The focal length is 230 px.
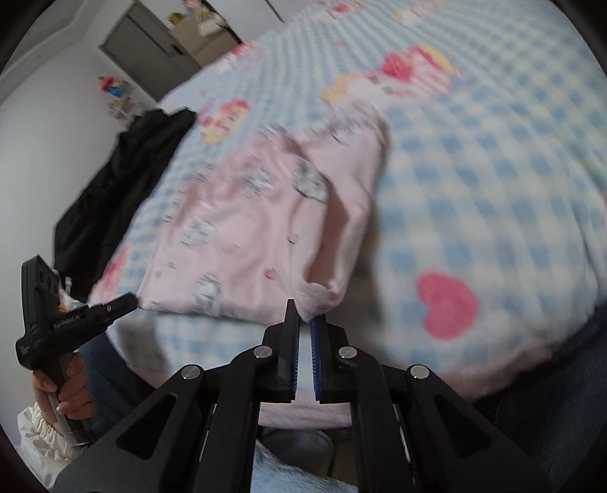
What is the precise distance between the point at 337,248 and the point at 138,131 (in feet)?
2.288

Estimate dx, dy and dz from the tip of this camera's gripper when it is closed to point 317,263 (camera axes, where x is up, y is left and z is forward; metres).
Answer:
(0.030, -0.007, -0.003)

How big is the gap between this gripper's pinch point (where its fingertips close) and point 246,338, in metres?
0.059

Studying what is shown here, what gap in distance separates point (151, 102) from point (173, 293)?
10.885ft

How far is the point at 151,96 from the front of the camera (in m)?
2.136

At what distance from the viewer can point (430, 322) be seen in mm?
107

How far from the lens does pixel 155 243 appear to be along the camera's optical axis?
291 millimetres

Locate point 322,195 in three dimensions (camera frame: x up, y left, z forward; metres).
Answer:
(0.036, -0.013, 0.149)

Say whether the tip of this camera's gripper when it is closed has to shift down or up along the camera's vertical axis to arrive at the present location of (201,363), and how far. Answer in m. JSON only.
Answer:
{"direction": "down", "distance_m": 0.057}

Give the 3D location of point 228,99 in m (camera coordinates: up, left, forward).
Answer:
(0.324, 0.158, 0.408)

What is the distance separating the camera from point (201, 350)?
0.171 metres

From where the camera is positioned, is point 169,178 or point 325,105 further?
point 169,178

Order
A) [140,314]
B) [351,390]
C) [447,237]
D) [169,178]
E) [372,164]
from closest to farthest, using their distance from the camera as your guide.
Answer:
[351,390]
[447,237]
[372,164]
[140,314]
[169,178]

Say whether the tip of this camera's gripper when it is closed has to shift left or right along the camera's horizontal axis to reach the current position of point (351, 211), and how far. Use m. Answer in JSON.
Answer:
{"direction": "right", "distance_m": 0.032}

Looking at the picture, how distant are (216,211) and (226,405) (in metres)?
0.180

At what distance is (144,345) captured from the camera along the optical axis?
8.18 inches

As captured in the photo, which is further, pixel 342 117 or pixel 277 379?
pixel 342 117

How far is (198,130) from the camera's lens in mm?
410

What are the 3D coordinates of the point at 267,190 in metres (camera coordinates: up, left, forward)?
(0.049, 0.028, 0.182)

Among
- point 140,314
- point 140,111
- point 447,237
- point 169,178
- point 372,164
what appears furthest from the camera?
point 140,111

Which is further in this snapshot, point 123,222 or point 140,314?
point 123,222

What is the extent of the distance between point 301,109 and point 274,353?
11.50 inches

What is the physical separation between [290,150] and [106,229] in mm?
520

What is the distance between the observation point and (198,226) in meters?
0.209

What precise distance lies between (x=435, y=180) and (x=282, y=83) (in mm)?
384

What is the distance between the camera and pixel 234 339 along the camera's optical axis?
16.3 centimetres

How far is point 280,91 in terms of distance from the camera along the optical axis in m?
0.351
